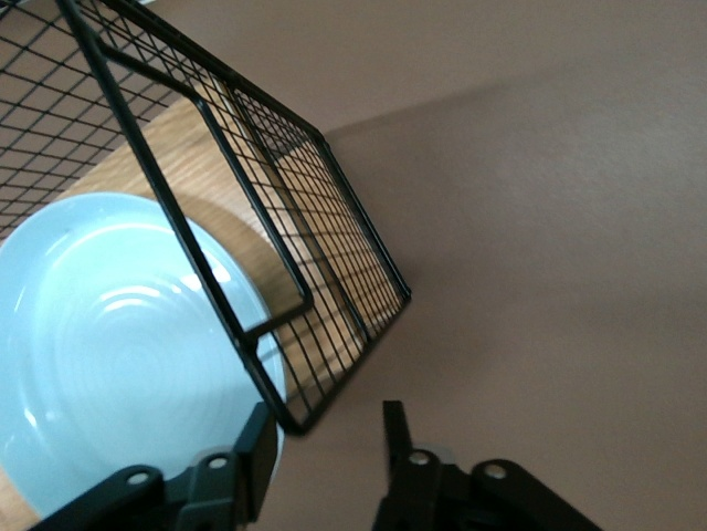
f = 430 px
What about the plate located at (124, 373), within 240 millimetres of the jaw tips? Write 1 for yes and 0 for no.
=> 1
